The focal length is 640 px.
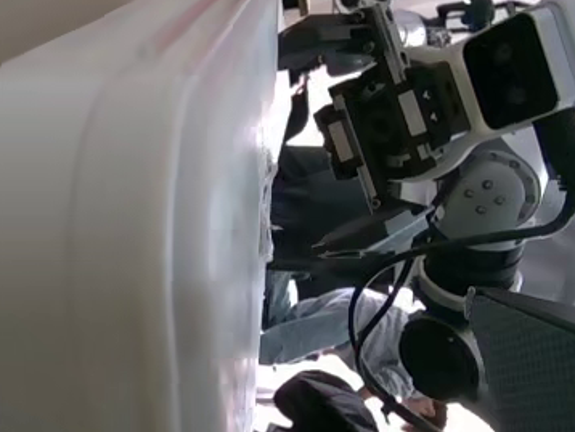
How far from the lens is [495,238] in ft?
1.122

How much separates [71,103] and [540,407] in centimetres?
6.9

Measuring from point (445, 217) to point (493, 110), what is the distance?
0.321 ft

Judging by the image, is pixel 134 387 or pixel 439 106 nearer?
pixel 134 387

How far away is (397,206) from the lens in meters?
0.300

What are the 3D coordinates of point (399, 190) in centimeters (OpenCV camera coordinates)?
(5.0, -1.1, 29.9)

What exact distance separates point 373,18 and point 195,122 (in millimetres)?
246

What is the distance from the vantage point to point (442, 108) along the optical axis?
0.912 feet

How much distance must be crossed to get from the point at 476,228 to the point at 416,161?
0.086 m

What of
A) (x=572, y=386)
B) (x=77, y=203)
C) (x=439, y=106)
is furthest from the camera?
(x=439, y=106)

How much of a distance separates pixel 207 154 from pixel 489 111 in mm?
229

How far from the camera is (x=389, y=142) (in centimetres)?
28.7

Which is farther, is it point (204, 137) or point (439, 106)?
point (439, 106)

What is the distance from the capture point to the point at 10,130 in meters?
0.049

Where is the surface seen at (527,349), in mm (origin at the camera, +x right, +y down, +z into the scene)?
(32, 18, 89)

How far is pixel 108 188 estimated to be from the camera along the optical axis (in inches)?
1.90

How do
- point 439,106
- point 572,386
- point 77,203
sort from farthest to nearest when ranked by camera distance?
point 439,106, point 572,386, point 77,203

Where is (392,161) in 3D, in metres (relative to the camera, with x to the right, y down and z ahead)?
(0.045, -0.024, 0.289)

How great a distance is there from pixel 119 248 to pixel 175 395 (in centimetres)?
1.4

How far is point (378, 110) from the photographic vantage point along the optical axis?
28.7cm

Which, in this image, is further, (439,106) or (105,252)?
(439,106)

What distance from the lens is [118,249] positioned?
0.048 m

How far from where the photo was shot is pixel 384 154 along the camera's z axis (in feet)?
0.949
